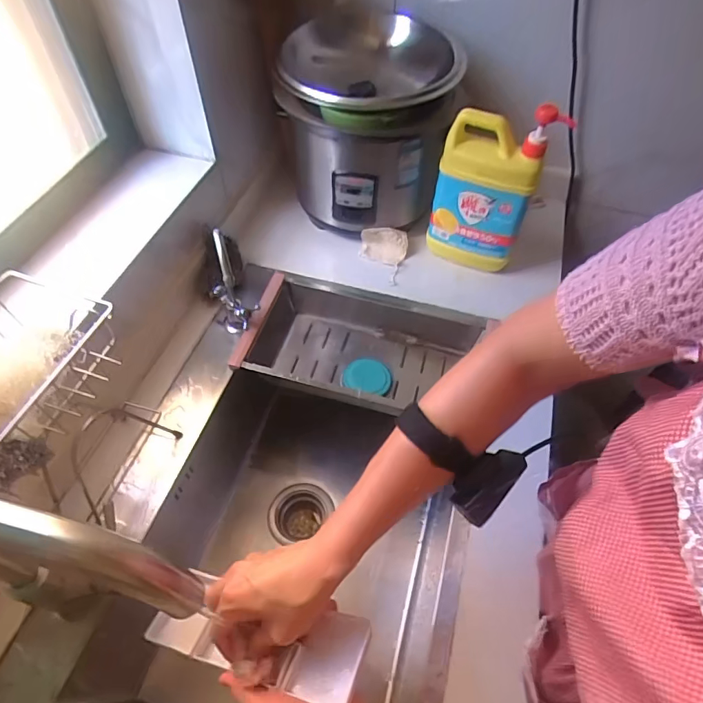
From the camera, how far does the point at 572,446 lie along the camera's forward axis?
661mm

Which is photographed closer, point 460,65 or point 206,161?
point 460,65

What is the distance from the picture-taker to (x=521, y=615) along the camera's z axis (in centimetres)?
50.1

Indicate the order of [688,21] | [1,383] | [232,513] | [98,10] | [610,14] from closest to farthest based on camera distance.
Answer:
[1,383] < [98,10] < [610,14] < [688,21] < [232,513]

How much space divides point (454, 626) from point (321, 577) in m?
0.22

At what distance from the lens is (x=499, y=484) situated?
39.1cm

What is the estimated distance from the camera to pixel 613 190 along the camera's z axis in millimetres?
956

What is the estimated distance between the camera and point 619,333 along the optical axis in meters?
0.28

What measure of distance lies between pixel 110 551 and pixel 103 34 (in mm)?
705

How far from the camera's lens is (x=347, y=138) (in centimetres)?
70.4

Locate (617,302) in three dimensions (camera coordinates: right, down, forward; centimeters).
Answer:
(15.9, -2.8, 27.8)

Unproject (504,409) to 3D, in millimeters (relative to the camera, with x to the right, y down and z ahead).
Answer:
(121, 46, 363)

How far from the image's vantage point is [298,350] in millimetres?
798

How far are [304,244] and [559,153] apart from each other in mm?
496

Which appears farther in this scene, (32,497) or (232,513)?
(232,513)

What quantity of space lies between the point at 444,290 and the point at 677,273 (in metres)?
0.56

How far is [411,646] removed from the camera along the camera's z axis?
2.078 feet

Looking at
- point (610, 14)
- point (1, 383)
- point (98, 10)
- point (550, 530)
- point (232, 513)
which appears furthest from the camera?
point (232, 513)

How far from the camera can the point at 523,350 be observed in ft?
1.16

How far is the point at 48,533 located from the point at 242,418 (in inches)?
32.12

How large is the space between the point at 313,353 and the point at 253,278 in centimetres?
19.3

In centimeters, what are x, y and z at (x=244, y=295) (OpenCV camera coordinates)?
(-20.3, -10.5, 89.3)

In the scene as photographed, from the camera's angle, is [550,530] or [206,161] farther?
[206,161]
